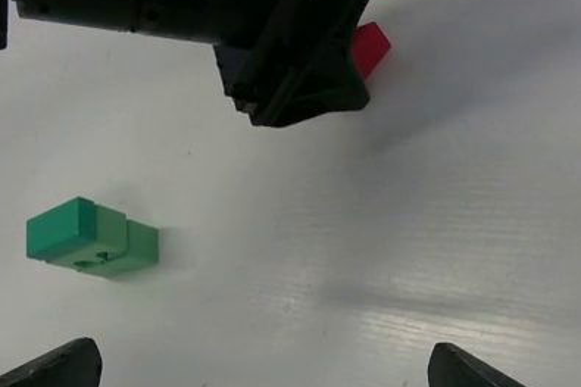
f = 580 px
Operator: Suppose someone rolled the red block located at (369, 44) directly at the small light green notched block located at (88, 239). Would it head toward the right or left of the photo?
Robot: Left
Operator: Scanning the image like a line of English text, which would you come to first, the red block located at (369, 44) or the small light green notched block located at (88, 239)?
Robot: The small light green notched block
